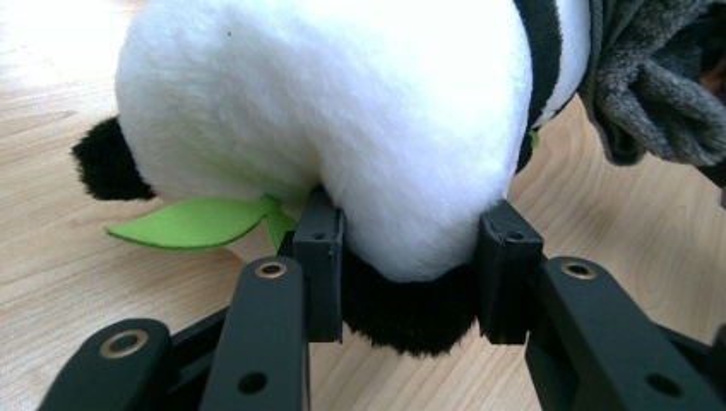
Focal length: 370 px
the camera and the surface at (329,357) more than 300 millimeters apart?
no

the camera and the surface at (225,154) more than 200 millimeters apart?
no

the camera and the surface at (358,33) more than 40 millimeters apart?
yes

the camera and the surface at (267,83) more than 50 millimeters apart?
yes

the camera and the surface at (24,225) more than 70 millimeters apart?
yes

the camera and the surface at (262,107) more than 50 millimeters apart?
yes

